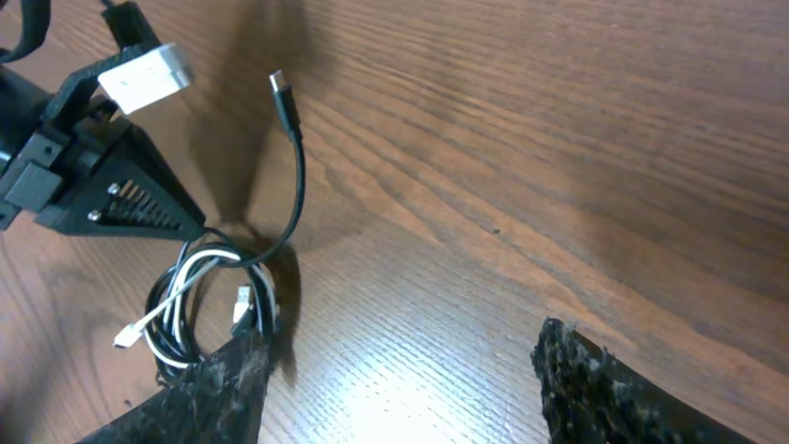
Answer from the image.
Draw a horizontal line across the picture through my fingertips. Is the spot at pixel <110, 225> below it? no
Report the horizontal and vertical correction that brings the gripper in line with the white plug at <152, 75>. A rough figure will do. 0.13 m left and 0.05 m up
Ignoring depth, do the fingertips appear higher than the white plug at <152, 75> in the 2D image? no
